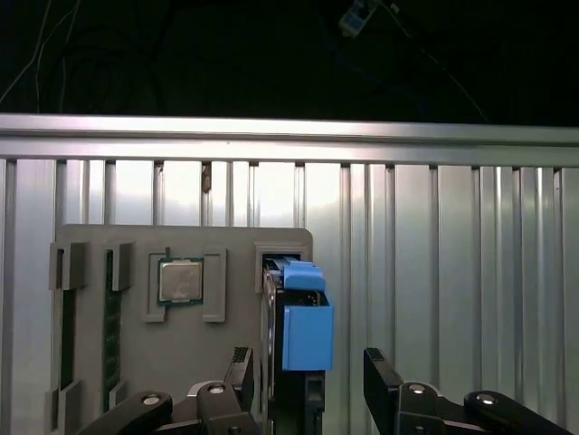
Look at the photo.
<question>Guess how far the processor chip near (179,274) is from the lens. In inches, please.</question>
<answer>around 11.1 in</answer>
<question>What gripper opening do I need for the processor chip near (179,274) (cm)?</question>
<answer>around 3.3 cm</answer>
